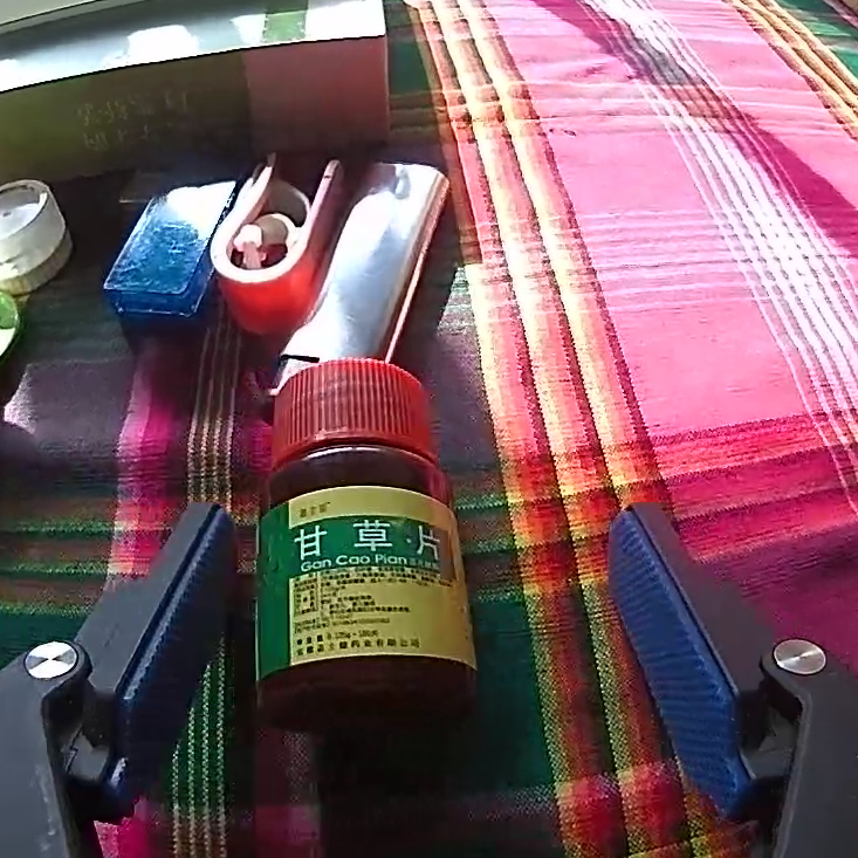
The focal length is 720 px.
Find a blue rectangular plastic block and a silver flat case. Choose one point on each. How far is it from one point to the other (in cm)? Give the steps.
Blue rectangular plastic block: at (171, 256), depth ~ 15.3 cm
Silver flat case: at (382, 262), depth ~ 15.7 cm
Difference in the image plane ~ 4.7 cm
Depth difference = 15.7 - 15.3 = 0.4 cm
Straight-line distance = sqrt(difference in the image plane**2 + depth difference**2) = sqrt(4.7**2 + 0.4**2) = 4.7 cm
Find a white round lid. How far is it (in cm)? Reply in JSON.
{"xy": [19, 239], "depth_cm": 16.0}
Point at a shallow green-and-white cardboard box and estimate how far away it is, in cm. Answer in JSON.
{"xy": [95, 75], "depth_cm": 16.9}
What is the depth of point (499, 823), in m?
0.092
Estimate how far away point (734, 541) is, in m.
0.120
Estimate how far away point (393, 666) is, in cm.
8.7
